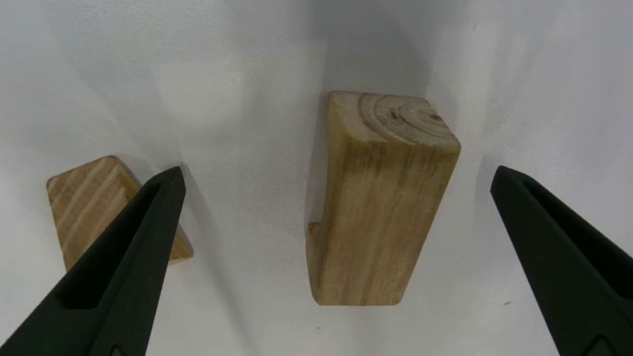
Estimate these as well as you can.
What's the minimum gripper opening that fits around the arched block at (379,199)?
about 3.0 cm

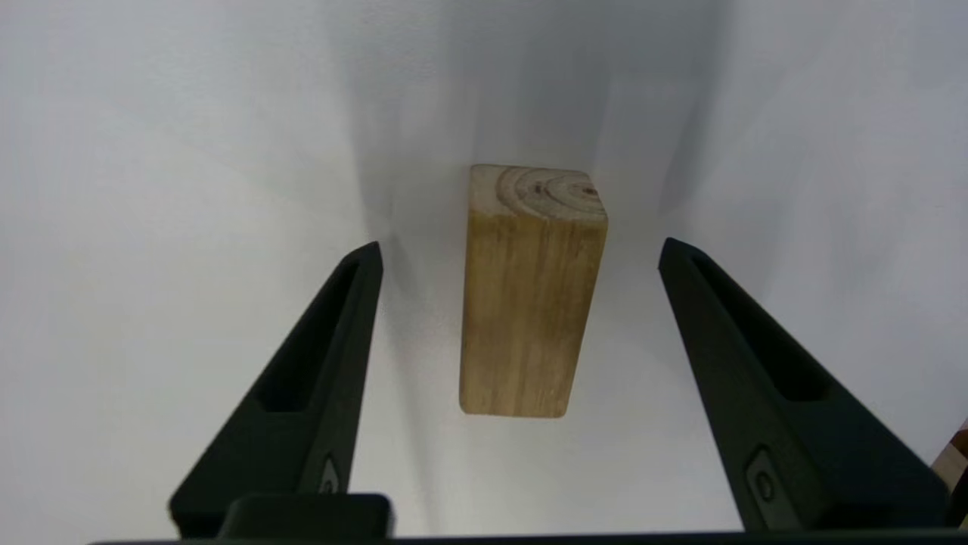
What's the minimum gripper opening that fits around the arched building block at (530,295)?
about 2.7 cm

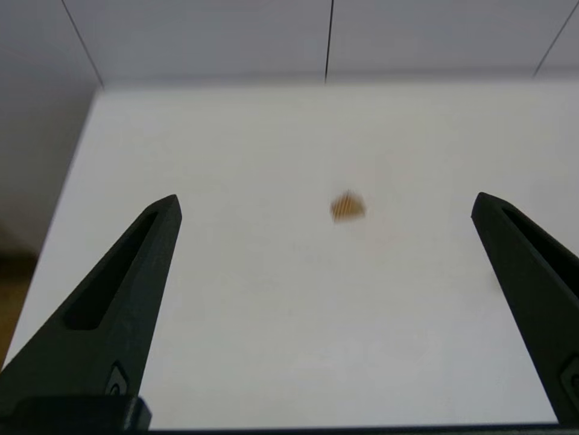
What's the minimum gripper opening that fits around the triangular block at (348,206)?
about 5.1 cm

